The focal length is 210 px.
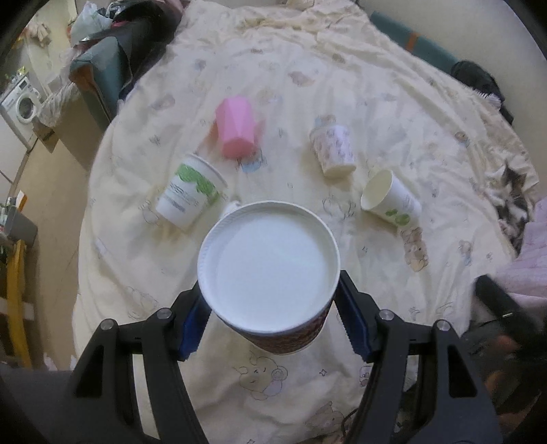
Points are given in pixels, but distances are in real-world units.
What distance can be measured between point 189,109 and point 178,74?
137 mm

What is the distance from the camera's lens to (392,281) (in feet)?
0.842

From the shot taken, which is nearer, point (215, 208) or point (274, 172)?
point (215, 208)

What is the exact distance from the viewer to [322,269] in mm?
74

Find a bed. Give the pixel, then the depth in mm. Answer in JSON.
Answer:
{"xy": [341, 86], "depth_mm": 438}

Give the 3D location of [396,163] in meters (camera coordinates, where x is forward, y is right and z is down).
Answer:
(0.348, 0.234, -0.107)

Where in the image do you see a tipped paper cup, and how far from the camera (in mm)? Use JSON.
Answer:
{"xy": [389, 198], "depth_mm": 252}

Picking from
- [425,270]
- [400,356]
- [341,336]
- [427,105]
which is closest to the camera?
[400,356]

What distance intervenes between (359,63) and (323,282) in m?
0.745

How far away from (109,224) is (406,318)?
1.412 ft

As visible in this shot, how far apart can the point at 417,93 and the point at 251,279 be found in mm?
742

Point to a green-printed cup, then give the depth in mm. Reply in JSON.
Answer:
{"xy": [189, 194], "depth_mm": 235}

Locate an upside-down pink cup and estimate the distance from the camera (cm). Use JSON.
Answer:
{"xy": [236, 128], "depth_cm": 29.5}

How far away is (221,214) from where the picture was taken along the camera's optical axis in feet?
0.920

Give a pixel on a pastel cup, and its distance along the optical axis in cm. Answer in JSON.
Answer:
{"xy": [332, 149], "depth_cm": 29.1}

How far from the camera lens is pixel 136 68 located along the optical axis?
402 millimetres

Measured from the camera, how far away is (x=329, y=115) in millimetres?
385

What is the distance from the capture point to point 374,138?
368 mm

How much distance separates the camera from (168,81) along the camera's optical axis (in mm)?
363

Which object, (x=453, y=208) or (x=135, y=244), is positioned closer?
(x=135, y=244)

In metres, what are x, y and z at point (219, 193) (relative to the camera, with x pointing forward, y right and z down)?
(0.269, -0.072, -0.034)

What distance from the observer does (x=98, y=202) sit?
22.4 centimetres
